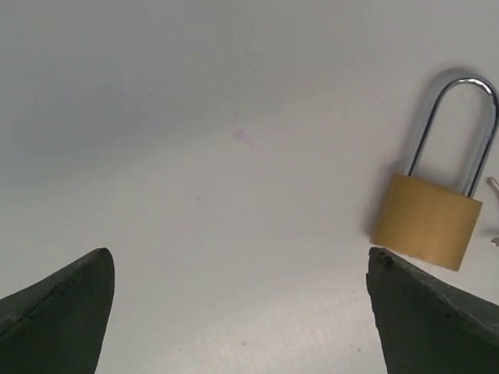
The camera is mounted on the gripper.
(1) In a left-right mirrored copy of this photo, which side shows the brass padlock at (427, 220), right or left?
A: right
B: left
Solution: B
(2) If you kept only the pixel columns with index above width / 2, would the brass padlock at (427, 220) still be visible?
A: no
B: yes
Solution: B
